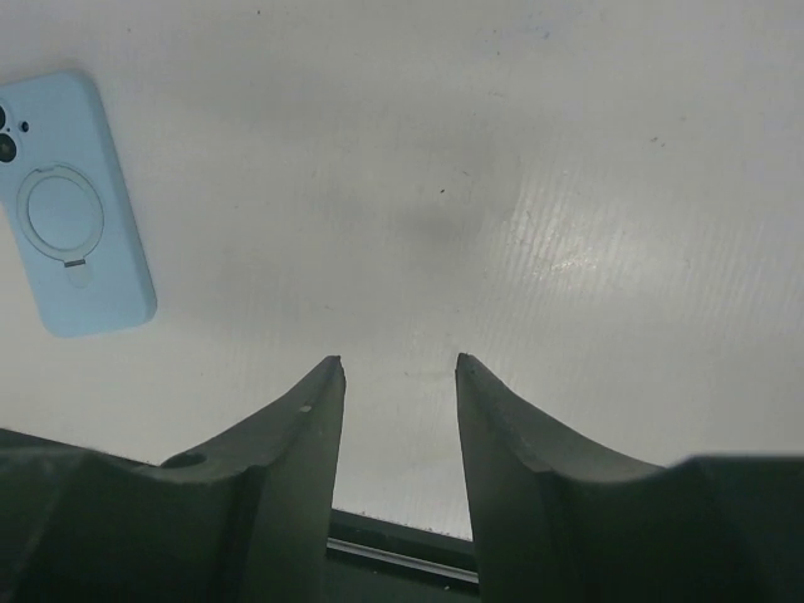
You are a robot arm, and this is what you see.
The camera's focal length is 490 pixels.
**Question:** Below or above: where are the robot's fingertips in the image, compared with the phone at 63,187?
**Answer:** In the image, the robot's fingertips are below the phone at 63,187.

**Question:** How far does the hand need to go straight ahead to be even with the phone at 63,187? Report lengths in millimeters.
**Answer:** I'd say 155 mm.

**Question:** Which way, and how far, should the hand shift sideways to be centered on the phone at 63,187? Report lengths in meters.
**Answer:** I'd say 0.199 m to the left.

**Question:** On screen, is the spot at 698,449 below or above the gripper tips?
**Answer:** The spot at 698,449 appears below the gripper tips in the image.

